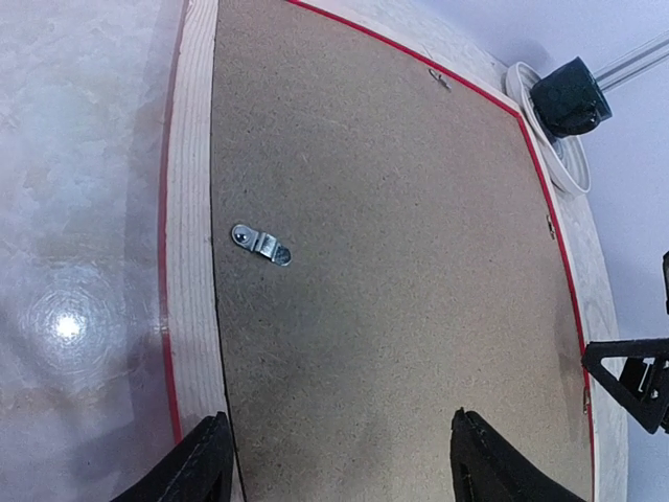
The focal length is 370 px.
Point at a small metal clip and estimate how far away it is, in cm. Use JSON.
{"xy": [254, 241], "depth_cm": 13.9}
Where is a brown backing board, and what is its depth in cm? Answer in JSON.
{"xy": [419, 305], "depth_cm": 17.7}
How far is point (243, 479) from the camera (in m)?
0.108
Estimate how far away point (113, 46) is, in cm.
13.1
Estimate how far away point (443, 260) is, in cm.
19.7
